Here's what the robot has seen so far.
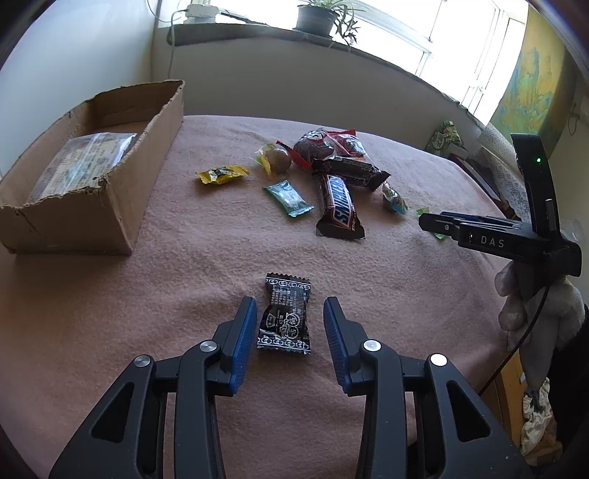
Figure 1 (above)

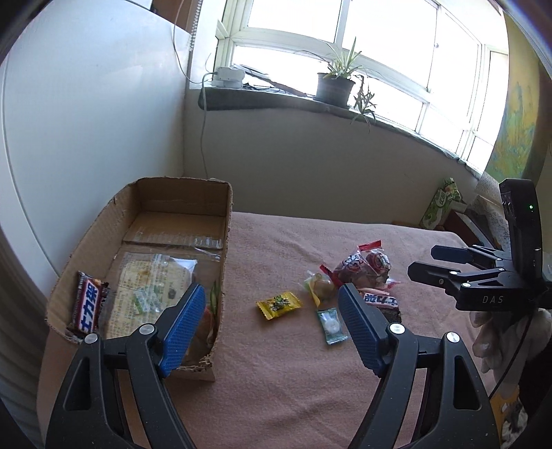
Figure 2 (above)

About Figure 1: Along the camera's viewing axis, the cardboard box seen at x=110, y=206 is 95 mm out.
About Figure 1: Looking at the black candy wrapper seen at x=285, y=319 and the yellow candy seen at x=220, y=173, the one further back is the yellow candy.
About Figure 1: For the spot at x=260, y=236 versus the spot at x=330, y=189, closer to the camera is the spot at x=260, y=236.
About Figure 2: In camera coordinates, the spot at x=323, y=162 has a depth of 730 mm.
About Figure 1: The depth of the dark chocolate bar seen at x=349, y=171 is 210 mm.
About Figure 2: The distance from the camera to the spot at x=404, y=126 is 1298 mm.
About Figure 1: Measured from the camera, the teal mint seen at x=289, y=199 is 193 mm away.
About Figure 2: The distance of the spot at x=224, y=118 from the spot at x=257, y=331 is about 638 mm.
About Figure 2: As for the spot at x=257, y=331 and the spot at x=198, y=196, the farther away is the spot at x=198, y=196.
